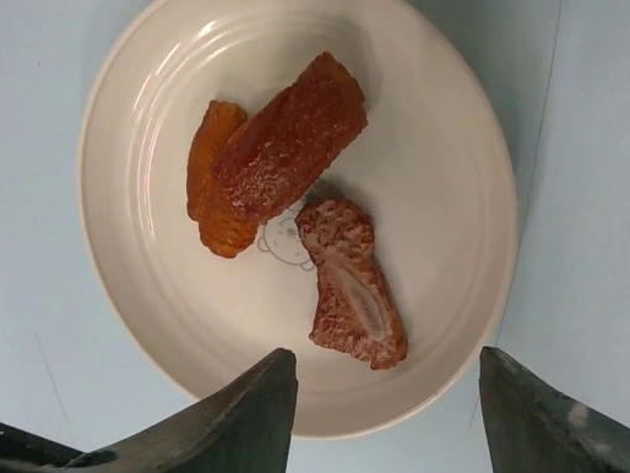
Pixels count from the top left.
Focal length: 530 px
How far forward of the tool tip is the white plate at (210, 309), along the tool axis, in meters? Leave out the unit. 0.085
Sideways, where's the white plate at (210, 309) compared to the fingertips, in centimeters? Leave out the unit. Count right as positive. -9.2
